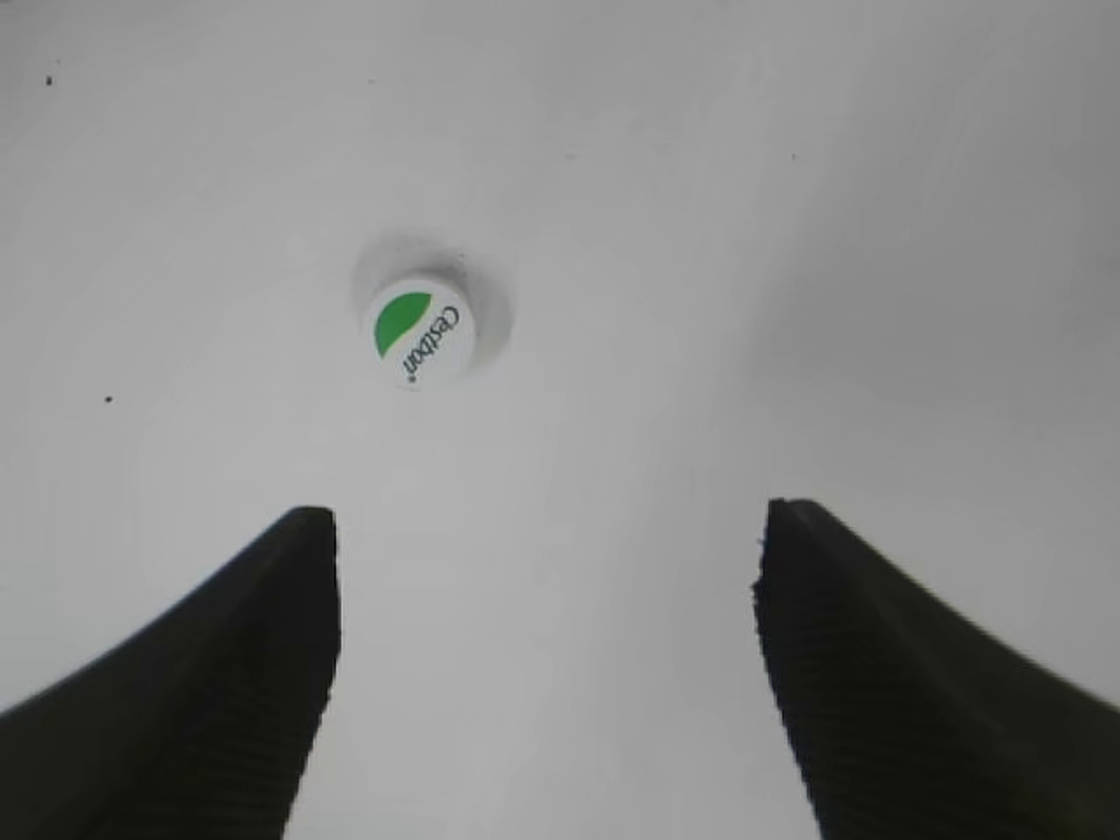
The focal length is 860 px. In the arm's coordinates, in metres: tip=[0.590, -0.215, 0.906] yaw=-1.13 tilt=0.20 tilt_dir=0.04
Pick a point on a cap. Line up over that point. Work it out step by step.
Cap: at (422, 335)
Where the gripper would land: (512, 371)
Gap right in the image ~ -0.024 m
Gap up in the image ~ 0.013 m
Image right, in the arm's axes = (cos(yaw), sin(yaw)) = (cos(-1.13), sin(-1.13)) = (0.427, -0.904)
Image up, in the arm's axes = (-sin(yaw), cos(yaw)) = (0.904, 0.427)
Move = gap right * image right + gap up * image up = -0.024 * (0.427, -0.904) + 0.013 * (0.904, 0.427) = (0.002, 0.027) m
Target = tip + move = (0.590, -0.215) + (0.002, 0.027) = (0.592, -0.188) m
Distance to move = sqrt(0.002**2 + 0.027**2) = 0.027 m
Lined up already (within 0.02 m)? 0.027 >= 0.02, so no
